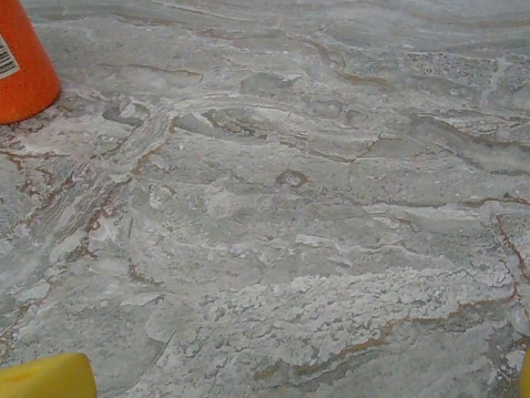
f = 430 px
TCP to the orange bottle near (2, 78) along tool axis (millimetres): 152
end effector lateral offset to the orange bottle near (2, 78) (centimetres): 15 left
